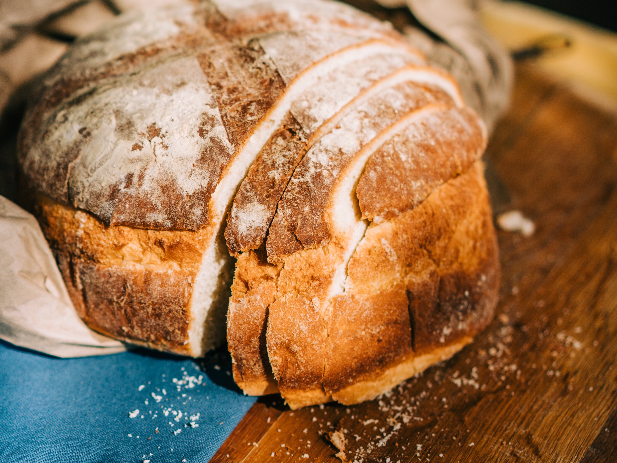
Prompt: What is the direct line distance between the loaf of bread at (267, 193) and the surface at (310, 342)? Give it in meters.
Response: 0.065

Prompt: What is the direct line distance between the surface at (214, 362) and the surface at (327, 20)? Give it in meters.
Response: 0.175

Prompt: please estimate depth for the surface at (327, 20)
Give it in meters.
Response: 0.409

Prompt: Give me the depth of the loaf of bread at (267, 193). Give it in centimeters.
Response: 34.3

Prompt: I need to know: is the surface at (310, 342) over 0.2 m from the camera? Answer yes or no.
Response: yes

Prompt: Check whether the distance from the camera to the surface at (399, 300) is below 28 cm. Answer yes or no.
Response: no

